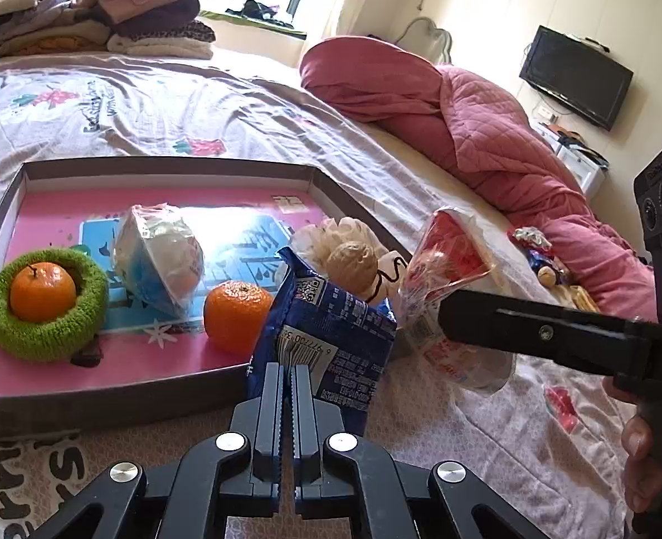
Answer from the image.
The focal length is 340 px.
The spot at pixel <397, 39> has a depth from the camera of 2.81 meters.
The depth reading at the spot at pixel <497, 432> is 0.20 meters.
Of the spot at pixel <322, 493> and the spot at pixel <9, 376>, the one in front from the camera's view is the spot at pixel <322, 493>.
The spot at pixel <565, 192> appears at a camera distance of 0.60 meters.
